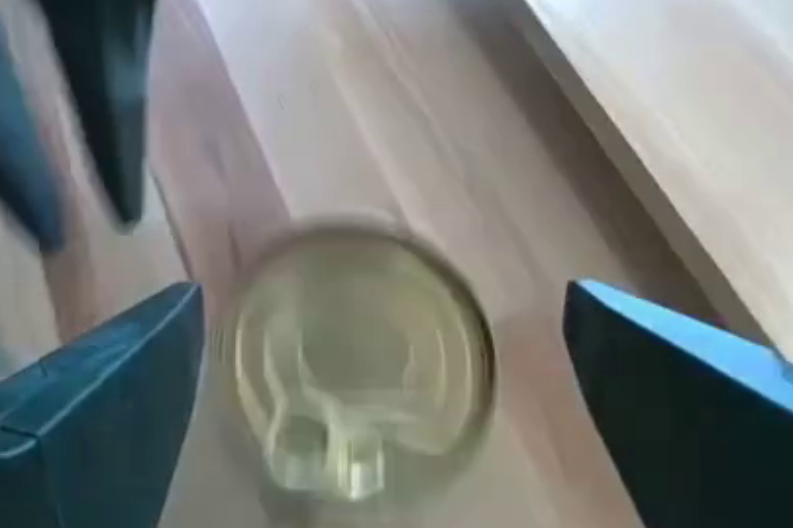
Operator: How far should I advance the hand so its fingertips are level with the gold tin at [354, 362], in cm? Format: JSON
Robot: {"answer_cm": 7.1}
